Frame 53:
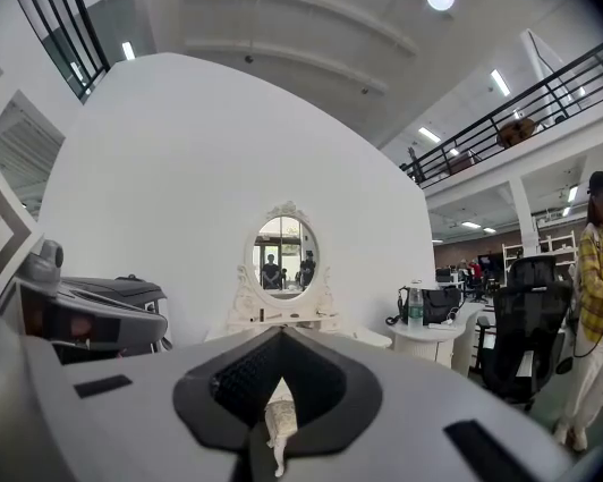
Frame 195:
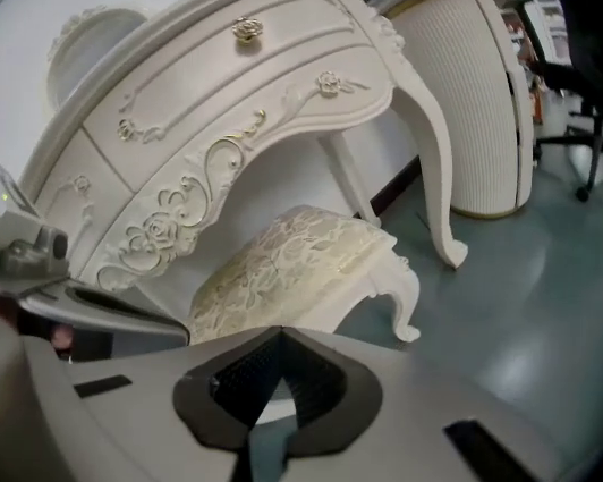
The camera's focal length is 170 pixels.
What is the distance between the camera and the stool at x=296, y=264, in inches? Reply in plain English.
It's about 8.4 inches away.
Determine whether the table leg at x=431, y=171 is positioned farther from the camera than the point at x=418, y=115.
yes
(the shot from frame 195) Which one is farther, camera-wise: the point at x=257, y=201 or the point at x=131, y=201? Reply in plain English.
I'd go with the point at x=257, y=201.
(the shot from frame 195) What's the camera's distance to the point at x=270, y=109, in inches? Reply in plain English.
6.1 inches, roughly.
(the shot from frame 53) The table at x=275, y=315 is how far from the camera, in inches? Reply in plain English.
It's 39.6 inches away.
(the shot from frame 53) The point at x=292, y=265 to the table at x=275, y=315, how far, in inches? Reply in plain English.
Close to 13.5 inches.
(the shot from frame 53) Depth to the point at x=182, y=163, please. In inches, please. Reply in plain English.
Somewhere near 36.1 inches.
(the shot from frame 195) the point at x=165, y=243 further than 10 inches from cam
no
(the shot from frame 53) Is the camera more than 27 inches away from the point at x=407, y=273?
yes
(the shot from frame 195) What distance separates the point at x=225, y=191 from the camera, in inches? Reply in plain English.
That's 6.8 inches.
